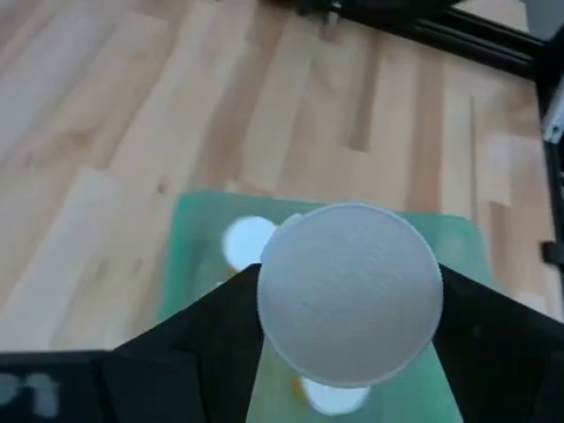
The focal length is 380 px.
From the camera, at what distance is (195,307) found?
0.260 feet

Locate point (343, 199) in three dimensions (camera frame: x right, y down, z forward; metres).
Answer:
(0.065, -0.013, 0.397)

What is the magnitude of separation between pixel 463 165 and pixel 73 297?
42.6cm

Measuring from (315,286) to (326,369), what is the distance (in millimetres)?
20

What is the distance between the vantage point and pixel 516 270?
387mm

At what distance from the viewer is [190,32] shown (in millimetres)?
474

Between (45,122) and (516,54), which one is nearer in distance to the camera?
(45,122)

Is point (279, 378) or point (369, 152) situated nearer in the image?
point (279, 378)

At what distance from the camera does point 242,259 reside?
28.2 centimetres

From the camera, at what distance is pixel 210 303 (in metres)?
0.081

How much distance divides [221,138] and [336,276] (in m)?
0.340

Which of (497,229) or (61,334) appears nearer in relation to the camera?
(61,334)

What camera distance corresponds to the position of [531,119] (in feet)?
1.638

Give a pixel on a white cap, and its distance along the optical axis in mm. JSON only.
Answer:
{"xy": [349, 295], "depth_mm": 90}

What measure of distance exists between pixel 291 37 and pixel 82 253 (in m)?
0.357

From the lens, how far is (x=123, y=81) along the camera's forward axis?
425mm

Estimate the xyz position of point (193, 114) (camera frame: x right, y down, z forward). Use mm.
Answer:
(-94, -104, 419)

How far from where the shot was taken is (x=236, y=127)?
41.9 centimetres
